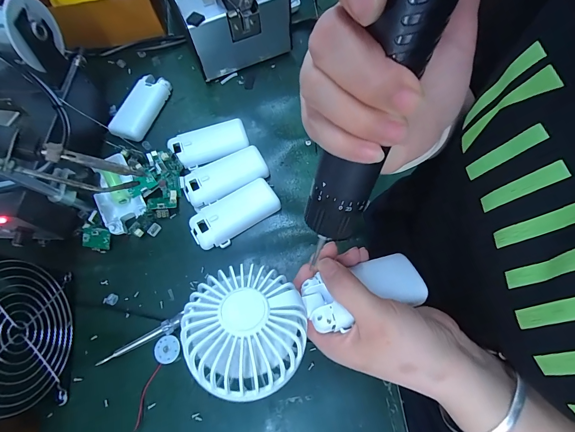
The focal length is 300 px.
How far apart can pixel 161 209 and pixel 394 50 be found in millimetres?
276

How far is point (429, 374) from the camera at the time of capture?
0.195m

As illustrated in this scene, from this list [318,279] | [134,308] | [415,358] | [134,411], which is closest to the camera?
[415,358]

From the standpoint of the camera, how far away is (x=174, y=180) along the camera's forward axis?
1.112ft

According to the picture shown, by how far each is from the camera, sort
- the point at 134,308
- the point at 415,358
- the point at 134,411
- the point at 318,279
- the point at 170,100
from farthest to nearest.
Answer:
the point at 170,100 → the point at 134,308 → the point at 134,411 → the point at 318,279 → the point at 415,358

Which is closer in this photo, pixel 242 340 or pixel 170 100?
pixel 242 340

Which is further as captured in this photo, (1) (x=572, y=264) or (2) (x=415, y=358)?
(2) (x=415, y=358)

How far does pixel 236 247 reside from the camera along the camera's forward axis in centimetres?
31.6

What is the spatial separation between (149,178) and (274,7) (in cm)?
24.3

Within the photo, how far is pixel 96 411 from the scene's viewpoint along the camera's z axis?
0.270 metres

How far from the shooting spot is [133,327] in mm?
294

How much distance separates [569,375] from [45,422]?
15.44 inches

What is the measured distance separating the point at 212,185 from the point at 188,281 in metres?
0.105

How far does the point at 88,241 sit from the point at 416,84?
0.335 meters

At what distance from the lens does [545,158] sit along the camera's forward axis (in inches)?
7.24

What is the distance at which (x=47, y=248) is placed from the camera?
1.063ft

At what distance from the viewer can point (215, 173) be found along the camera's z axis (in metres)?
0.342

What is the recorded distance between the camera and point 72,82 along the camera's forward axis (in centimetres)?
32.6

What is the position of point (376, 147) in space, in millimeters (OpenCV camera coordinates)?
(41, -32, 141)

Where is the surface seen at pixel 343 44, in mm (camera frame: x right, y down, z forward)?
(22, -69, 122)

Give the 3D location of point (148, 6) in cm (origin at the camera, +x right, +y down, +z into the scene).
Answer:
(-18.4, -27.8, 40.4)

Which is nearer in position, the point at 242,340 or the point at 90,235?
the point at 242,340

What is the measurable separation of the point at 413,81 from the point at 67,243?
0.363 meters
